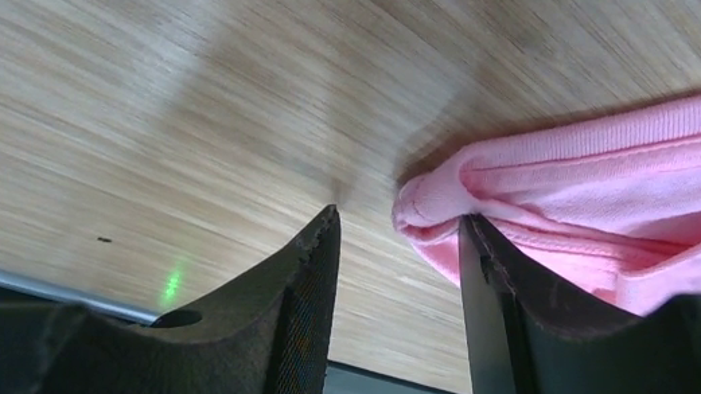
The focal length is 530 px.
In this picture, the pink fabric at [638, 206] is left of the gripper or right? right
